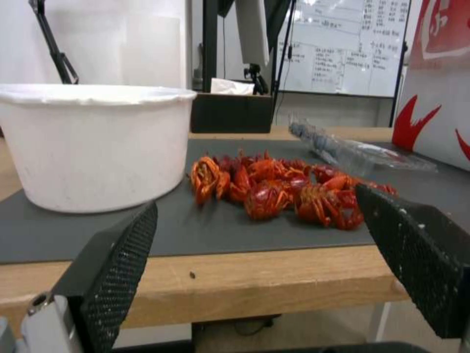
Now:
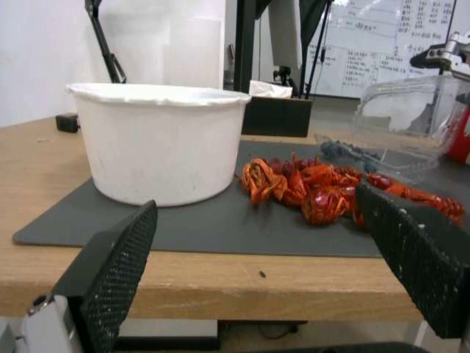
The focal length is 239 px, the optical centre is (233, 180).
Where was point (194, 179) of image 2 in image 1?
[132, 182]
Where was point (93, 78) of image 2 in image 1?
[43, 80]
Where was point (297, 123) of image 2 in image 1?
[260, 119]
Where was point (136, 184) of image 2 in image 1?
[67, 190]
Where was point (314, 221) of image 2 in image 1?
[256, 216]
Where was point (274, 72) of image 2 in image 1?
[245, 70]
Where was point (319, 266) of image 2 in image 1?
[253, 262]
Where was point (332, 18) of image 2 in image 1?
[299, 16]
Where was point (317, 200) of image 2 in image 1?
[258, 195]
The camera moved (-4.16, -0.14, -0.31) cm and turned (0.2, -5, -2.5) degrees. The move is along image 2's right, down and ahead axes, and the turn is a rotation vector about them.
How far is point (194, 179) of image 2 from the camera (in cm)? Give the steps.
In image 1: (132, 182)
Lens distortion: small
With the camera's turn undone = (132, 182) rotated by (-0.2, 5, 2.5) degrees = (156, 179)
Disparity in x = 156 - 194 = -38 px
Pixels from centre = 156 - 233 = -77 px
Depth = (focal length × move right - pixels from centre × move ahead) / disparity = (239 × (-4.16) - (-77) × (-0.31)) / (-38) = (-994.24 - 23.87) / (-38) = -1018.11 / (-38) = 26.8 cm
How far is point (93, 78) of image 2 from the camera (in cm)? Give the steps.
In image 1: (43, 80)
Lens distortion: small, but non-square pixels can throw off triangulation
Estimated depth ≈ 73.9 cm
